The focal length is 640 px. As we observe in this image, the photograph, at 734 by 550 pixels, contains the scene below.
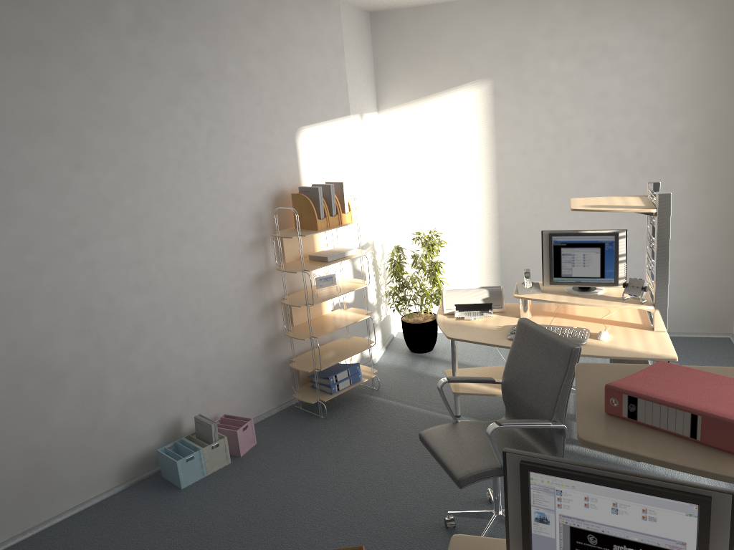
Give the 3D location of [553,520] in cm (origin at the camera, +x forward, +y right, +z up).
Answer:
(159, 47, -62)

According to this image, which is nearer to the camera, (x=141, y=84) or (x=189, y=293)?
(x=141, y=84)

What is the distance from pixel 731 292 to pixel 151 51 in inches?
192

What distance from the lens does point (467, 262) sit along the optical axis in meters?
5.98

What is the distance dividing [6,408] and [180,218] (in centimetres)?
149

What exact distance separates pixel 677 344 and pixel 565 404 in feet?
9.92

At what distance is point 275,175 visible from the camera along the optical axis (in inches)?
182

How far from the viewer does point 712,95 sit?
503 centimetres

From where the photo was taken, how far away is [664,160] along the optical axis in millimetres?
5257

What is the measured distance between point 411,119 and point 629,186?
197 cm

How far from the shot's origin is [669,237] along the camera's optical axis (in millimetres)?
3657

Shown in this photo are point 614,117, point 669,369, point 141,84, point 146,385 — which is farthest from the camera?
point 614,117

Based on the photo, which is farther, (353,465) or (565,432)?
(353,465)

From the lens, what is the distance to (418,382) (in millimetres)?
5160

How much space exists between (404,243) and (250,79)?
7.62ft

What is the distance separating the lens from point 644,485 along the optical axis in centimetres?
145

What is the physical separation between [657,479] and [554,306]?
305 centimetres

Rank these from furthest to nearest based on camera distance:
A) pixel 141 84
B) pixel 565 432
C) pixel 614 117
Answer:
pixel 614 117 > pixel 141 84 > pixel 565 432

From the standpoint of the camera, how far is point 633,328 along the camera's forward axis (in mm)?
3901

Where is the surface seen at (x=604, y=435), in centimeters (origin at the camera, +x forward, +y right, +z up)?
(134, 50, -34)

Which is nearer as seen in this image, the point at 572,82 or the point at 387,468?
the point at 387,468

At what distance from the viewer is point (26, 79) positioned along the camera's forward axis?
338 centimetres

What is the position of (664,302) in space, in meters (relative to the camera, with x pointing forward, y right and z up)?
(3.76, 1.76, -0.16)
